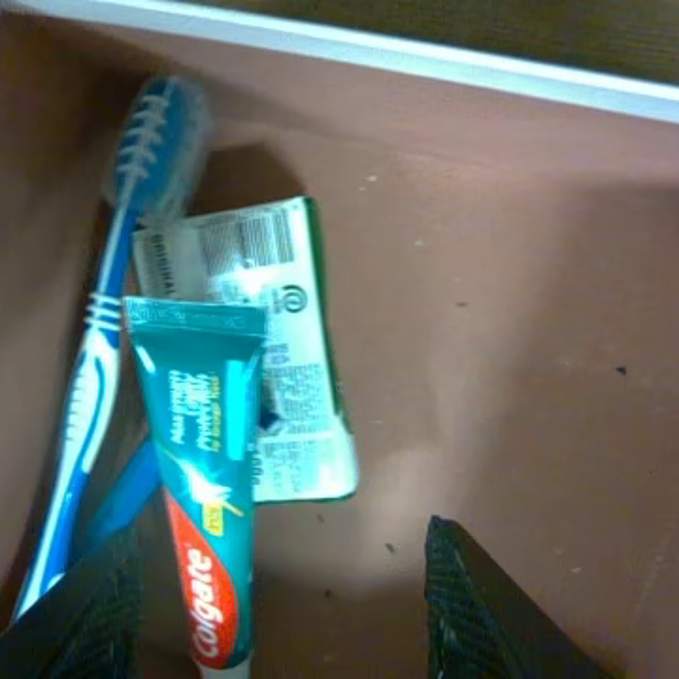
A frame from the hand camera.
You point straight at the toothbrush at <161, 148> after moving 25mm left and 51mm up.
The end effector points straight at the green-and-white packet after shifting 6mm left and 22mm up.
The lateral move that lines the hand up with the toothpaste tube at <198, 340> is 15mm left.
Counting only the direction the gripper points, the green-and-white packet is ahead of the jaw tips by 91mm.
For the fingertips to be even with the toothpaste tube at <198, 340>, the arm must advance 61mm.
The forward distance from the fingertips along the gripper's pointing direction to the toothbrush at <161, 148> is 88mm.
